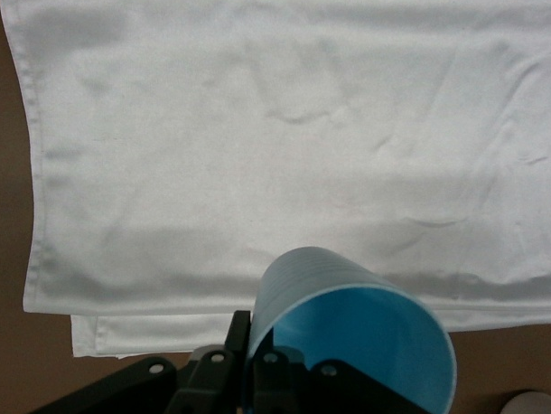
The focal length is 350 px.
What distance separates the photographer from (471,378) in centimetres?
39.3

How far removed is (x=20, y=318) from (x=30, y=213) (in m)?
0.107

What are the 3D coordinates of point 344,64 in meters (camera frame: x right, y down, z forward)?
(0.068, -0.141, 0.346)

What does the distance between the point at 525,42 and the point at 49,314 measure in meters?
0.557

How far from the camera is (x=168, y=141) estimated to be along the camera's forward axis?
0.340m

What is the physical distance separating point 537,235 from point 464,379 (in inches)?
7.06

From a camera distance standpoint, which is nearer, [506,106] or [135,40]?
[135,40]

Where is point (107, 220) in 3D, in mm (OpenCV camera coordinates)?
(-164, 13, 341)

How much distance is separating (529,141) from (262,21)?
11.99 inches

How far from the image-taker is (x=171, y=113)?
1.108 feet

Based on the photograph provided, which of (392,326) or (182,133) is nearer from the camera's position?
(392,326)

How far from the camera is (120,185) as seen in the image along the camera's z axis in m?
0.340

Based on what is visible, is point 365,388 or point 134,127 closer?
point 365,388

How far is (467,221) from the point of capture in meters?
0.370

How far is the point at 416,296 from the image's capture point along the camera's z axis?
36.8cm

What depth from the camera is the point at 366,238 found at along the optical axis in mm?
363

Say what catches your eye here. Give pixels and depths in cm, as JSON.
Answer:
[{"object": "cup", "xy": [344, 305], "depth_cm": 21.0}]

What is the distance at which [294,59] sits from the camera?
341 mm
